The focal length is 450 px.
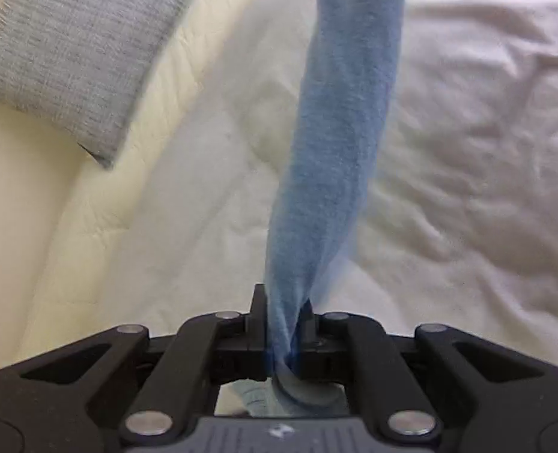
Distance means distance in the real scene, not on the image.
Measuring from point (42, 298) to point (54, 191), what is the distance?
307 mm

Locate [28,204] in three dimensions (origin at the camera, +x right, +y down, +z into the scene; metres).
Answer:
(-0.667, -0.048, 1.067)

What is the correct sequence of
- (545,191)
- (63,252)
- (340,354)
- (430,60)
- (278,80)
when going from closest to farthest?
1. (340,354)
2. (545,191)
3. (430,60)
4. (278,80)
5. (63,252)

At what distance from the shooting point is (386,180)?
447 mm

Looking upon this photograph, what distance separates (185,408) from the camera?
0.066m

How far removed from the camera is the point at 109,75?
2.648ft

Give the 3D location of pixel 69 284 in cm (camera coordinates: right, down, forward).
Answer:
(-52.8, 15.4, 105.0)

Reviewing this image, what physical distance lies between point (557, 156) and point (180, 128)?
671 millimetres

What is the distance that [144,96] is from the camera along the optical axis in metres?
0.857

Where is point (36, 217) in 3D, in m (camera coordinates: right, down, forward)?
(-0.655, -0.014, 1.091)

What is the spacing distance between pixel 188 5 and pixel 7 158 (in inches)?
24.32

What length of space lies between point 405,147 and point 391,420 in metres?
0.397

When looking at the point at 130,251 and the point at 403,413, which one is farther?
the point at 130,251

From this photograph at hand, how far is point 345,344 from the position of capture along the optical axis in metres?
0.100

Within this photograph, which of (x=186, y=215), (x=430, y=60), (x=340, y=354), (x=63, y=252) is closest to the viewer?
(x=340, y=354)

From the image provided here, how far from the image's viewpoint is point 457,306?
14.17 inches

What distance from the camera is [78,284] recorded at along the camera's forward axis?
1.039 meters

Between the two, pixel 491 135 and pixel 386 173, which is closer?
pixel 491 135

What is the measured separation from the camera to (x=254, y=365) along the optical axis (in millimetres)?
99

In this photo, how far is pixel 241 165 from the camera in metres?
0.663

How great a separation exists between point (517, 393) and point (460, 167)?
35.4cm

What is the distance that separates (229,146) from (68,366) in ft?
2.105

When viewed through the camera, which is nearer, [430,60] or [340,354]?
[340,354]
